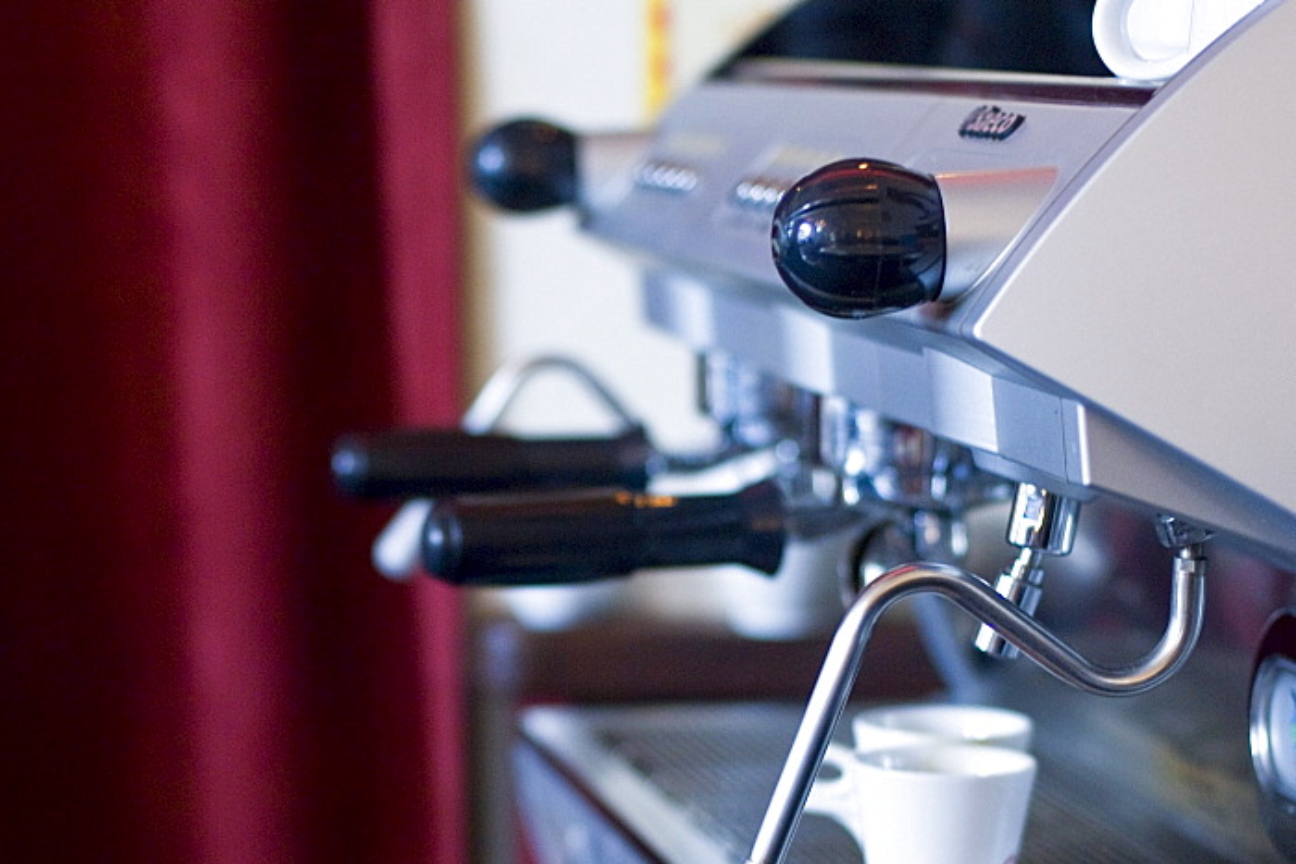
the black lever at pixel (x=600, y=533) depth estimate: 964 mm.
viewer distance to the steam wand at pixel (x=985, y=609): 832 mm.
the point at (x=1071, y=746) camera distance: 1128 mm.
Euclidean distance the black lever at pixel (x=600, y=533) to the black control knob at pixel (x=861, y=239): 192 mm.
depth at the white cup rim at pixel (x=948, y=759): 988 mm.
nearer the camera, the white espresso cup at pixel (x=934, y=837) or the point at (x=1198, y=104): The point at (x=1198, y=104).
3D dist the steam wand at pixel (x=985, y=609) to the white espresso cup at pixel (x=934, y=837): 118 mm.
